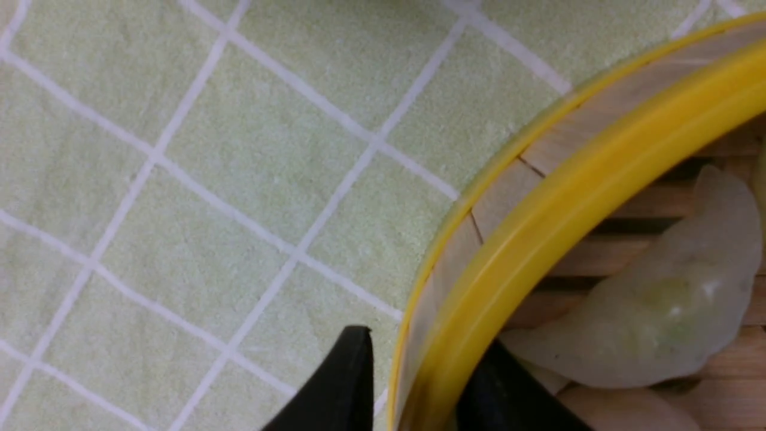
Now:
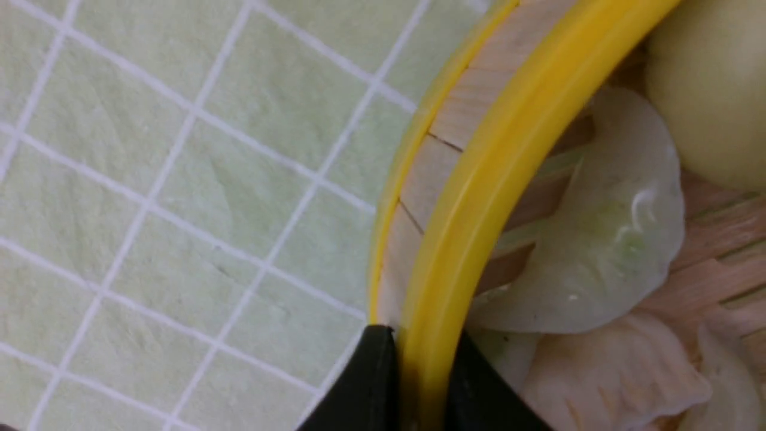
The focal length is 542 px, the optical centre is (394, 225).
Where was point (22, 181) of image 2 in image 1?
[90, 315]
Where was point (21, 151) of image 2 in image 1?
[93, 283]
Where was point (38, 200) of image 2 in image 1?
[106, 336]
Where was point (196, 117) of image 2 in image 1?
[293, 263]
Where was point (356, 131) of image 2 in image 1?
hidden
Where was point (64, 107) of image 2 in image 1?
[145, 241]
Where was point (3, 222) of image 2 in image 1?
[66, 355]
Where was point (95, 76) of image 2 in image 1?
[183, 210]
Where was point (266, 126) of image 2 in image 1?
[373, 278]
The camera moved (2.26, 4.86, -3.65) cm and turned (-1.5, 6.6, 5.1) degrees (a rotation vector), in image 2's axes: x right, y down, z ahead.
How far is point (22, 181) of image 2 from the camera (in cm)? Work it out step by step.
In image 1: (90, 315)
Lens distortion: small
Corrected for the turn = (90, 315) rotated by (1.5, -6.6, -5.1) degrees = (13, 338)
Disparity in y = 338 - 181 = 157 px
Pixels from centre = 338 - 225 = 113 px
Depth = (focal length * move down - pixels from centre * move ahead) / disparity = (542 * 4.86 - 113 * (-3.65)) / 157 = (2634.12 - (-412.45)) / 157 = 3046.57 / 157 = 19.4 cm
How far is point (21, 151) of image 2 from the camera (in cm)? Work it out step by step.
In image 1: (93, 283)
Lens distortion: small
Corrected for the turn = (93, 283) rotated by (1.5, -6.6, -5.1) degrees = (13, 304)
Disparity in y = 304 - 151 = 153 px
Pixels from centre = 304 - 225 = 79 px
Depth = (focal length * move down - pixels from centre * move ahead) / disparity = (542 * 4.86 - 79 * (-3.65)) / 153 = (2634.12 - (-288.35)) / 153 = 2922.47 / 153 = 19.1 cm
